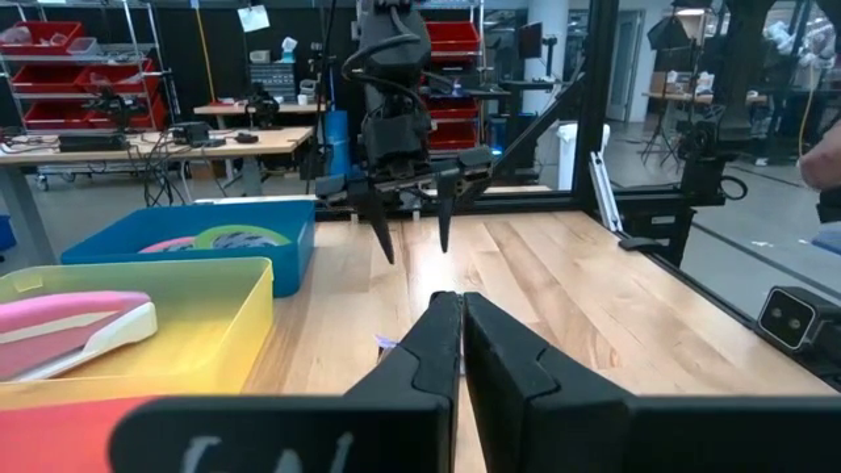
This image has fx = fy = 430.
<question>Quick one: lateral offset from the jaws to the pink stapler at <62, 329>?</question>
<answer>Left: 318 mm.</answer>
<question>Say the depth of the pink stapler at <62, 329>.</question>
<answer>357 mm.</answer>
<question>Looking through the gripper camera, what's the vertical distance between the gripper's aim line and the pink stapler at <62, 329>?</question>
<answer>Down: 137 mm.</answer>
